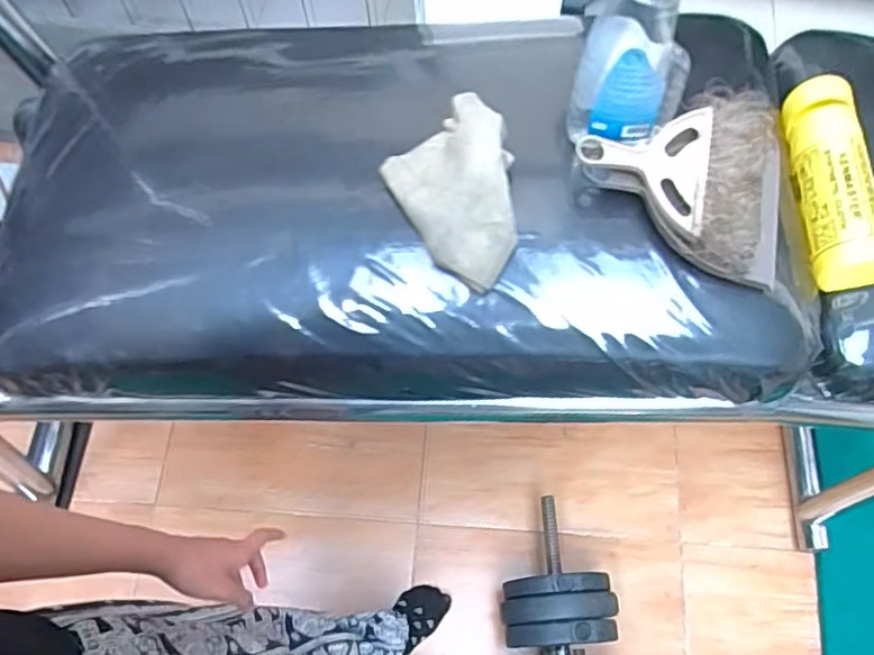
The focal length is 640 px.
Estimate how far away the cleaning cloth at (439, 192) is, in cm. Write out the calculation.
Endpoints: (387, 159), (499, 280)
Real size ≈ 15.4 cm
Apparent size = √((499 − 387)² + (280 − 159)²) = 165 px
Depth = focal length × real size / apparent size = 640 × 15.4 / 165 = 59.7 cm
